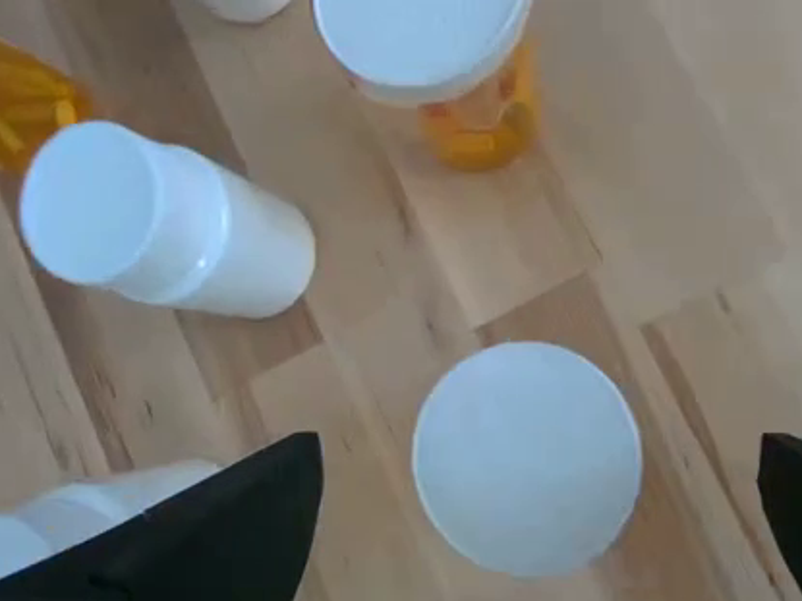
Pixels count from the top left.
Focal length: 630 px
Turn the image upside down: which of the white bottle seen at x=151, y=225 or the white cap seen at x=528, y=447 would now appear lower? the white bottle
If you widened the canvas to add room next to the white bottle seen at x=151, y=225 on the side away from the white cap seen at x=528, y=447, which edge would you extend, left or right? left
